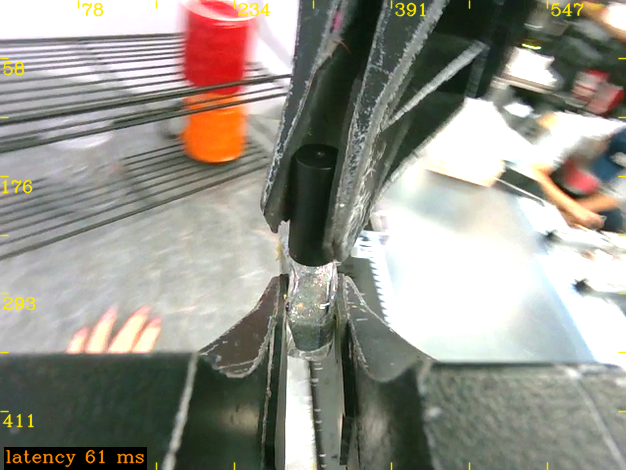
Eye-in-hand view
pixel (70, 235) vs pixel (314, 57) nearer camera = pixel (314, 57)
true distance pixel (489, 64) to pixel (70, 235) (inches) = 18.9
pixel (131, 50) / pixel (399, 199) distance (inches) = 20.7
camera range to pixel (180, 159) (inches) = 22.8
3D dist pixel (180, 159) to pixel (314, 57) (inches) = 20.6
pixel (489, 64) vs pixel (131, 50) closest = pixel (489, 64)
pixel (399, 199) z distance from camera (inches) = 26.6
